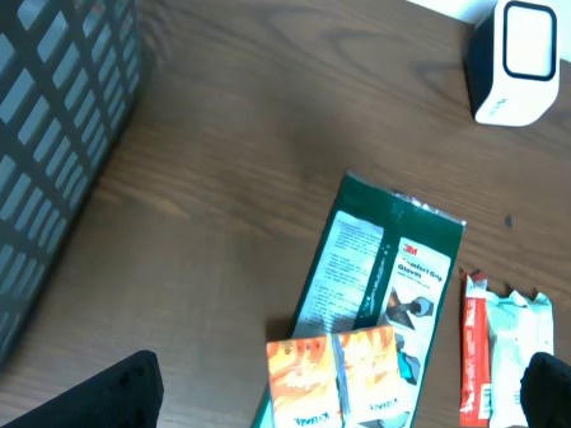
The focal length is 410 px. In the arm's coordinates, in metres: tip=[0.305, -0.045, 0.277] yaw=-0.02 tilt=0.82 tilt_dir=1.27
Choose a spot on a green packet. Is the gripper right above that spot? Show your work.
Green packet: pixel (377, 283)
Where the gripper would land: (242, 367)
Offset right in the picture ≈ 0.120 m
Offset up in the picture ≈ 0.078 m
Picture right, in the arm's axes = (cos(yaw), sin(yaw)) = (cos(-0.02), sin(-0.02)) = (1.000, -0.020)
Picture up, in the arm's axes = (-sin(yaw), cos(yaw)) = (0.020, 1.000)
Move = offset right × picture right + offset up × picture up = 0.120 × (1.000, -0.020) + 0.078 × (0.020, 1.000) = (0.122, 0.076) m
New position = tip + move = (0.305, -0.045) + (0.122, 0.076) = (0.427, 0.031) m
Distance to move = √(0.122² + 0.076²) = 0.144 m
Lined up (within 0.02 m)? 0.144 ≥ 0.02, so no
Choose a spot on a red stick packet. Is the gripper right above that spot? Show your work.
Red stick packet: pixel (476, 394)
Where the gripper would land: (242, 367)
Offset right in the picture ≈ 0.221 m
Offset up in the picture ≈ -0.024 m
Picture right, in the arm's axes = (cos(yaw), sin(yaw)) = (cos(-0.02), sin(-0.02)) = (1.000, -0.020)
Picture up, in the arm's axes = (-sin(yaw), cos(yaw)) = (0.020, 1.000)
Move = offset right × picture right + offset up × picture up = 0.221 × (1.000, -0.020) + (-0.024) × (0.020, 1.000) = (0.221, -0.028) m
New position = tip + move = (0.305, -0.045) + (0.221, -0.028) = (0.526, -0.073) m
Distance to move = √(0.221² + (-0.028)²) = 0.223 m
Lined up (within 0.02 m)? 0.223 ≥ 0.02, so no
